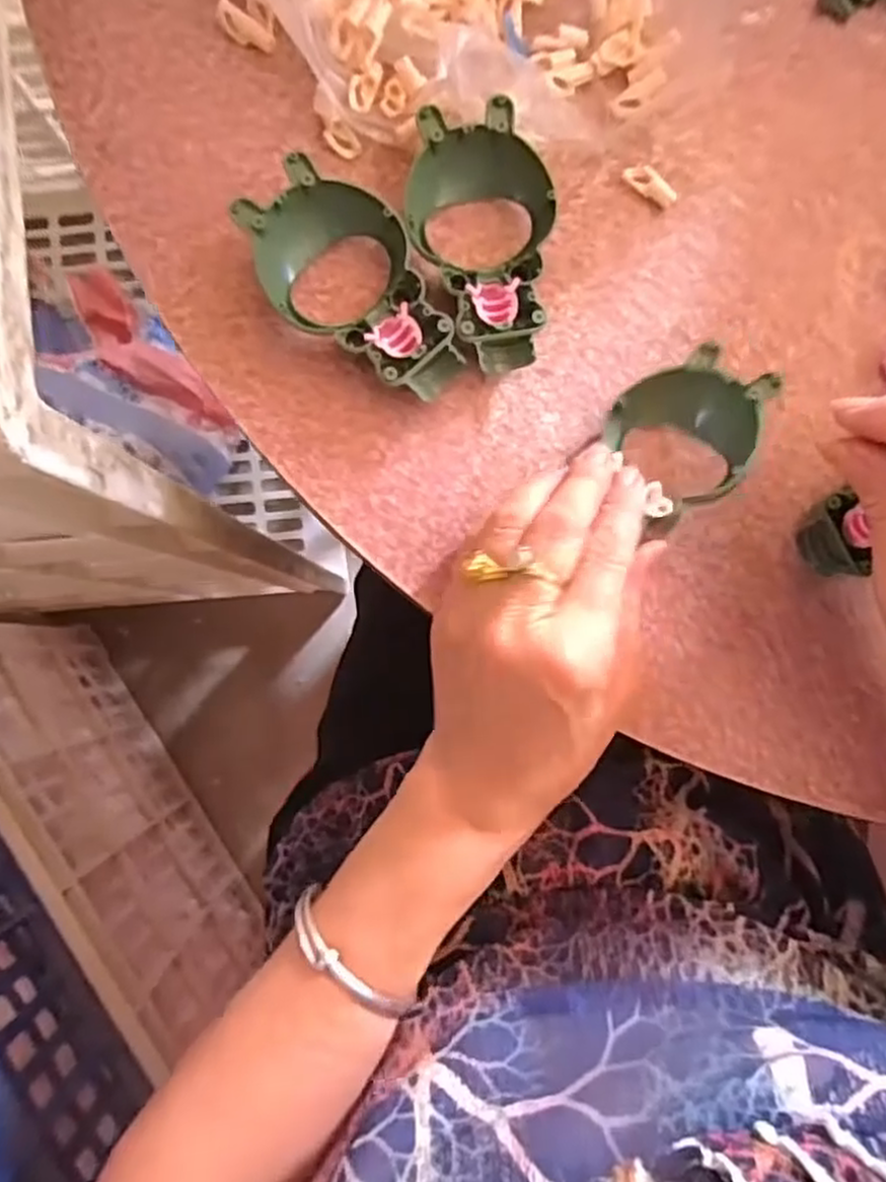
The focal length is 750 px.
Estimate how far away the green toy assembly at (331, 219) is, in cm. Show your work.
Edges: (236, 200), (435, 398)
True span ≈ 11.4 cm
Span in pixels = √((435 - 236)² + (398 - 200)²) = 281 px
Distance from the camera = focal length · true span / span in pixels = 750 · 11.4 / 281 = 30.4 cm
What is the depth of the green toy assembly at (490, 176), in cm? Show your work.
Edges: (491, 97), (531, 364)
True span ≈ 11.1 cm
Span in pixels = √((531 - 491)² + (364 - 97)²) = 270 px
Distance from the camera = focal length · true span / span in pixels = 750 · 11.1 / 270 = 30.8 cm
